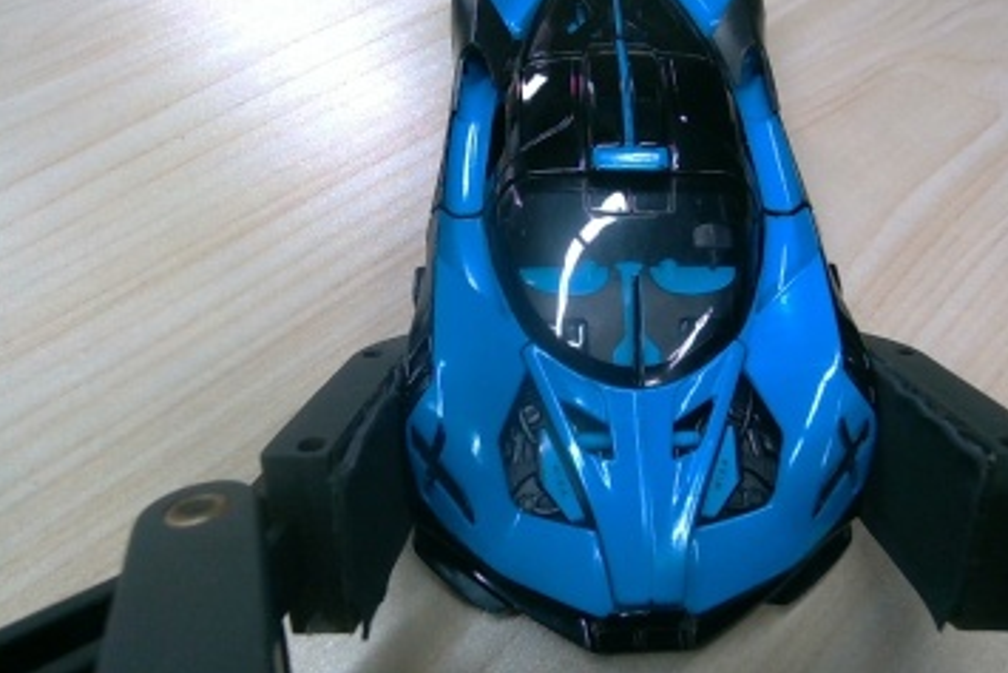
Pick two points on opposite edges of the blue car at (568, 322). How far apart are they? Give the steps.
Real span: about 5.8 cm
Opposite edges: (415, 322), (850, 322)
Span in the image = 850 - 415 = 435 px
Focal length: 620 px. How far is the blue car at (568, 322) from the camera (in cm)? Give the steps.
Depth = focal length * real span / span in the image = 620 * 5.8 / 435 = 8.3 cm
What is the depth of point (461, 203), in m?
0.091
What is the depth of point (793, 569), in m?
0.074
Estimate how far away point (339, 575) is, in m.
0.064
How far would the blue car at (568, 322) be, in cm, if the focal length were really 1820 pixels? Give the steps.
Depth = focal length * real span / span in the image = 1820 * 5.8 / 435 = 24.3 cm
